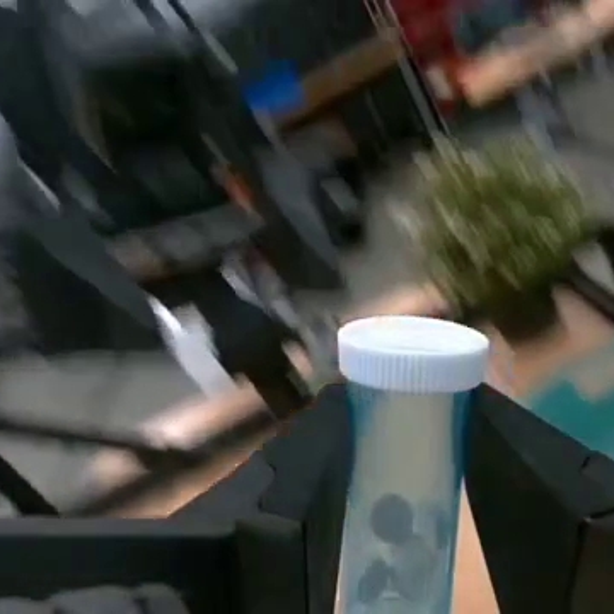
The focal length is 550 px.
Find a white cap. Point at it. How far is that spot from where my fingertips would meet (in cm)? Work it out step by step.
Where the fingertips would meet: at (399, 404), depth ≈ 10.9 cm
White cap: at (403, 352), depth ≈ 8.5 cm
Ahead = object depth - fingertip depth = 8.5 - 10.9 = -2.4 cm
Right of the fingertips ≈ -0.2 cm
Down from the fingertips ≈ -1.2 cm
Distance = √(ahead² + right² + down²) = √((-2.4)² + (-0.2)² + (-1.2)²) = 2.7 cm
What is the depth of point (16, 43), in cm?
22.9
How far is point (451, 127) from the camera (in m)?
3.874
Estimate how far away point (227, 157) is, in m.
0.233
